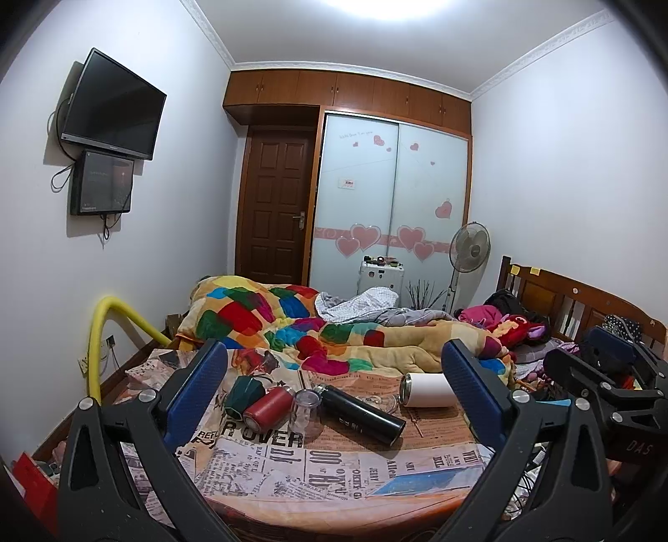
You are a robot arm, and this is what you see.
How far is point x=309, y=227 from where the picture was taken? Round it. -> It's 2.3 metres away.
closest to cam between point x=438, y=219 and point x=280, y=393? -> Point x=280, y=393 is closer to the camera.
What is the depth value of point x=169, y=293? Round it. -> The depth is 1.7 metres.
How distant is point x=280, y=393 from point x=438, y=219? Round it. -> Estimated: 2.3 metres.
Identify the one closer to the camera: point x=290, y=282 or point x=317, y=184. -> Point x=317, y=184 is closer to the camera.
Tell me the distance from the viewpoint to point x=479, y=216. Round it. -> Estimated at 2.1 metres.
